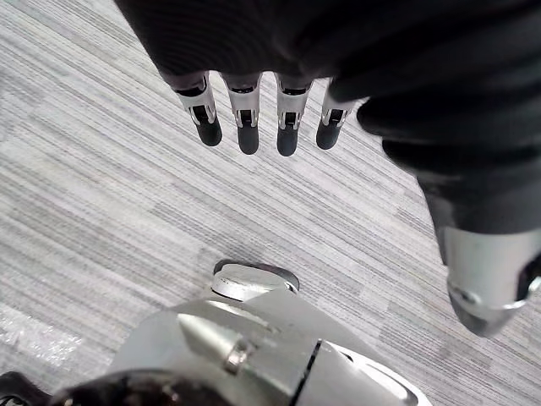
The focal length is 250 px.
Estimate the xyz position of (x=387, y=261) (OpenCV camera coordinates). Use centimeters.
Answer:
(27.9, 13.0, 65.2)

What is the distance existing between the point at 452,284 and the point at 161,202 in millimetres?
542

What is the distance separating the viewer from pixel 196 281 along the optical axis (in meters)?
0.529

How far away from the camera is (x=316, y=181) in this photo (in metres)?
0.642

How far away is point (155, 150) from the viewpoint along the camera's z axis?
55.4 centimetres

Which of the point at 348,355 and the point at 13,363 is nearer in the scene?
the point at 348,355

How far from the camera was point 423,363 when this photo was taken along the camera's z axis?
2.051ft

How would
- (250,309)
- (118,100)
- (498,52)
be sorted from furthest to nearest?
(118,100)
(250,309)
(498,52)

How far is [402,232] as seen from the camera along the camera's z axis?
0.679 metres

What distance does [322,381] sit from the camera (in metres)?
0.137

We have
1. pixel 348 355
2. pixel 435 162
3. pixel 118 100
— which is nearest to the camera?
pixel 435 162

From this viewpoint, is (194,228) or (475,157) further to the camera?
(194,228)

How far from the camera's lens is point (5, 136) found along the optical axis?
1.626ft

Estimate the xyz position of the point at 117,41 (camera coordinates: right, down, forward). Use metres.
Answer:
(-0.362, -0.382, 0.580)

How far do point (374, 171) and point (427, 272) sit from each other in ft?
0.987

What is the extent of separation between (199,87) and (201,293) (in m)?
0.490

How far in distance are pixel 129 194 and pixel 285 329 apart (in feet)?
1.572

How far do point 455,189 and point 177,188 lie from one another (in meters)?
0.551

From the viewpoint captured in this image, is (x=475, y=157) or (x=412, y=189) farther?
(x=412, y=189)

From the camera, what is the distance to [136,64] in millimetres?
580

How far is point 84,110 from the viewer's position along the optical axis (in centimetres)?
53.6

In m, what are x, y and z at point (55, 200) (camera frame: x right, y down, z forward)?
(-0.430, -0.019, 0.495)

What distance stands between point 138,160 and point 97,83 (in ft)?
0.630
